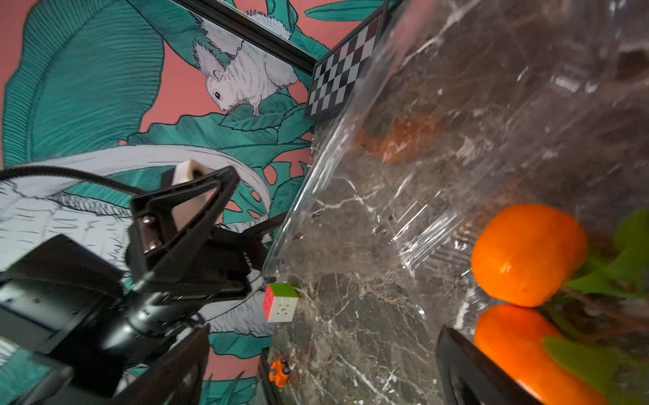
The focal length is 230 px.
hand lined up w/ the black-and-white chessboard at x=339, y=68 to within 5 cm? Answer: Nope
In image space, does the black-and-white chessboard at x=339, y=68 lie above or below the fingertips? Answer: Above
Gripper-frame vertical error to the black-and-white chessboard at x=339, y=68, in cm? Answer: 12 up
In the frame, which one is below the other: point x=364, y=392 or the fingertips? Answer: Point x=364, y=392
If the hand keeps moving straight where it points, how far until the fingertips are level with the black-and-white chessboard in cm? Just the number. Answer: 43
